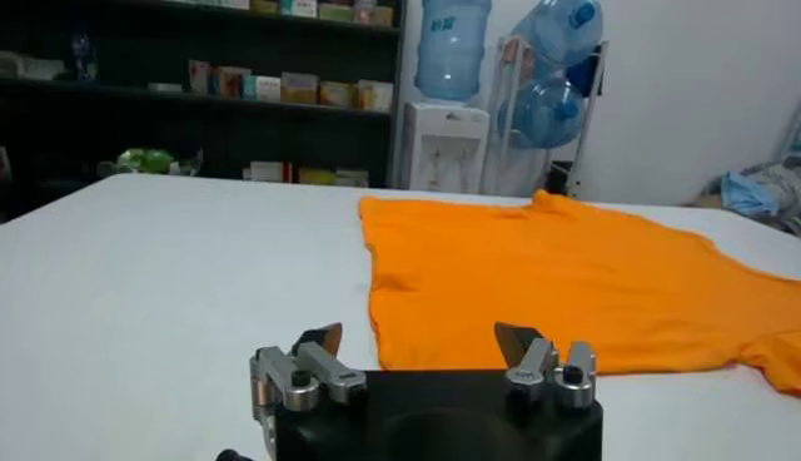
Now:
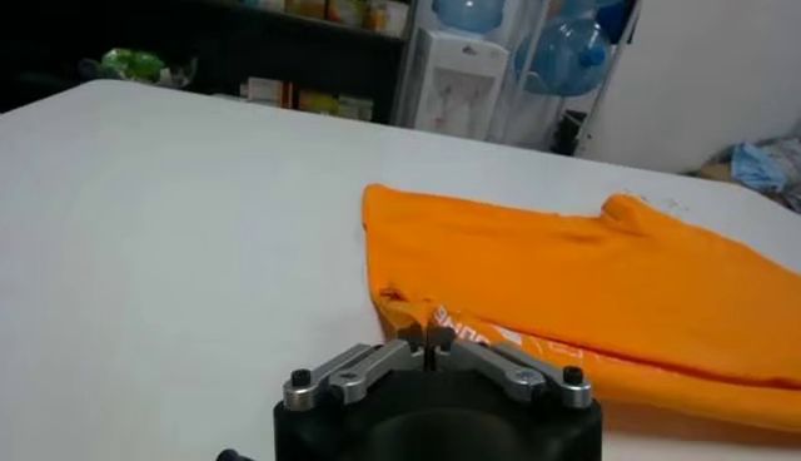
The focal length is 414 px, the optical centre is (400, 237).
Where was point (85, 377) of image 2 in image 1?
[107, 421]
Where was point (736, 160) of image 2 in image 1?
[726, 190]
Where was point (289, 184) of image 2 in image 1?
[289, 246]
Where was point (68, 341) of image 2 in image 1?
[92, 392]
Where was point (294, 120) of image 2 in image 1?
[293, 192]
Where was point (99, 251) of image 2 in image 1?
[118, 315]
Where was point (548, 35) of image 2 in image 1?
[524, 96]
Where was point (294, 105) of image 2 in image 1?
[294, 181]
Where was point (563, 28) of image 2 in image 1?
[537, 88]
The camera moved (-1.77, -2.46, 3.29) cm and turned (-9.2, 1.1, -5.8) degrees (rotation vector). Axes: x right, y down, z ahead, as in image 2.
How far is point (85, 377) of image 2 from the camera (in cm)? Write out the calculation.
Same point in image 1: (107, 421)
Lens distortion: small
Corrected for the turn = (107, 421) rotated by (9.2, -1.1, 5.8) degrees = (97, 319)
Shift in y = 319 - 377 = -58 px
Pixels from centre = 319 - 237 = 82 px
Depth = (focal length * move down - pixels from centre * move ahead) / shift = (414 * (-2.46) - 82 * 3.29) / (-58) = (-1018.44 - 269.78) / (-58) = -1288.22 / (-58) = 22.2 cm
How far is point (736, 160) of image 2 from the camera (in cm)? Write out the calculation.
Same point in image 1: (726, 190)
Lens distortion: small
Corrected for the turn = (726, 190) rotated by (9.2, -1.1, 5.8) degrees = (728, 156)
Shift in x = 728 - 736 = -8 px, too small to triangulate
Estimated depth: about 202.6 cm
